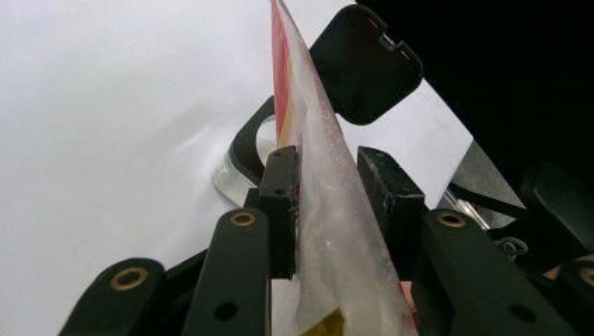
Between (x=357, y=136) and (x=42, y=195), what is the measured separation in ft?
0.99

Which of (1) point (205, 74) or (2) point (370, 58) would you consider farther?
(1) point (205, 74)

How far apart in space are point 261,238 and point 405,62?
0.17m

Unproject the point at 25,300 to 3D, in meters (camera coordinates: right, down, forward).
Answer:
(-0.179, 0.087, 0.200)

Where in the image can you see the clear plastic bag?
(329, 231)

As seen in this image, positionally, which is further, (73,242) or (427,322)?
(73,242)

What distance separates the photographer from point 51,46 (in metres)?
0.25

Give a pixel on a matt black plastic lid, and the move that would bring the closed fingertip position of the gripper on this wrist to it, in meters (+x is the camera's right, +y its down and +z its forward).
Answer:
(364, 63), offset (0.037, -0.074, 0.097)

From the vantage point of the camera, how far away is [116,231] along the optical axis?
0.765ft

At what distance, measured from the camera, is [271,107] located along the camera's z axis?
23.0cm

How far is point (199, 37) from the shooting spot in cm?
31.5

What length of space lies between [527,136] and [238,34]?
3.410 ft

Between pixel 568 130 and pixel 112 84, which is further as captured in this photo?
pixel 568 130

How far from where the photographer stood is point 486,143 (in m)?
1.10

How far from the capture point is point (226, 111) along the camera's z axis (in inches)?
11.95

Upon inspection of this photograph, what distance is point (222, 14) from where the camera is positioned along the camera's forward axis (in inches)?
13.21

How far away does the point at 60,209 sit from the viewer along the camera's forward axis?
0.22m

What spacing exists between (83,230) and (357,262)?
233mm

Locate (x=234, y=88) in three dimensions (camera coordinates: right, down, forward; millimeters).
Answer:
(-65, -82, 315)
